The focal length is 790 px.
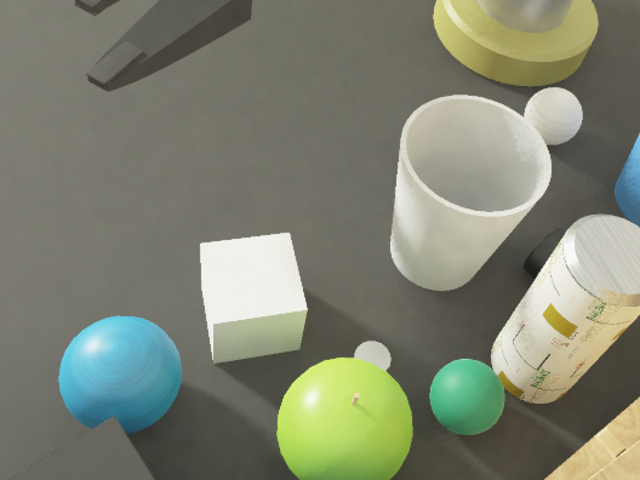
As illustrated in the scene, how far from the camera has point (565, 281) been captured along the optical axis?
37.8 cm

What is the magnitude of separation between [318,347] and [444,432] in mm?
90

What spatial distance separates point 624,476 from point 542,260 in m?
0.216

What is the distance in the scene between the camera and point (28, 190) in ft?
1.703

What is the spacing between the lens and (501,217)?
0.418 m

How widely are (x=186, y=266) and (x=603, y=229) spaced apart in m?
0.255

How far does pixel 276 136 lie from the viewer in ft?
1.858

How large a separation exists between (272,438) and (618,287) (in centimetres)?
20.7

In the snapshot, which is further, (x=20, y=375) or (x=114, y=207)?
(x=114, y=207)

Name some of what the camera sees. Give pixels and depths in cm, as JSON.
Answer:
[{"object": "ball", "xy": [120, 373], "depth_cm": 39.6}, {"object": "can", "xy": [577, 307], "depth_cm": 37.9}]

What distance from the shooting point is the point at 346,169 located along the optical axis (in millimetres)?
557

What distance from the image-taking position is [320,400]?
39.4 centimetres

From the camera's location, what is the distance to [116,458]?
1.218 feet

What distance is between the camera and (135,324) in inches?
16.36

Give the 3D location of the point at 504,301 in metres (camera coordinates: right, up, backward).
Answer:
(0.122, -0.040, -0.511)

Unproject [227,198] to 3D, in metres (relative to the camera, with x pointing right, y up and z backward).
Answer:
(-0.062, 0.028, -0.532)
